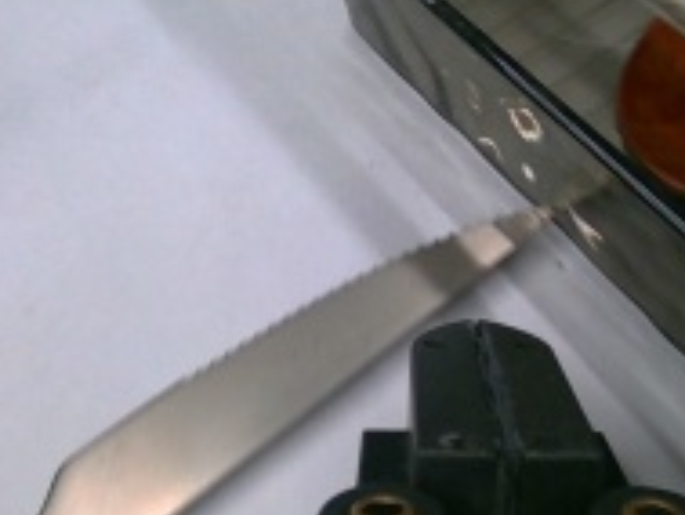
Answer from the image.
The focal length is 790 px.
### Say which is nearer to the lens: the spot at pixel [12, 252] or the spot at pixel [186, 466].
The spot at pixel [186, 466].

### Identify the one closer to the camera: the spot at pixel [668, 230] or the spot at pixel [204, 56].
The spot at pixel [668, 230].

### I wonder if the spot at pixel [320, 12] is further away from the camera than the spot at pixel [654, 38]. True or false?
True.

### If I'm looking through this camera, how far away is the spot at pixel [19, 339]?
0.158 m.

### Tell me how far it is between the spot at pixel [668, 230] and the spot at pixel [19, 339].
0.121 m.

